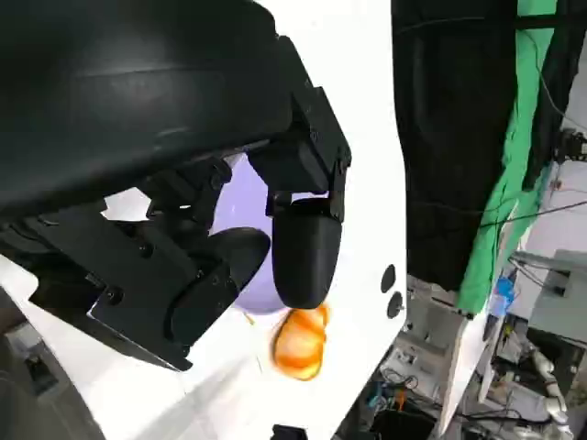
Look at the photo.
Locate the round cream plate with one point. round cream plate not found
Does this frame include the plate? yes
For this image, is the camera closer to the point at column 550, row 76 or not, when compared with the point at column 521, row 210? yes
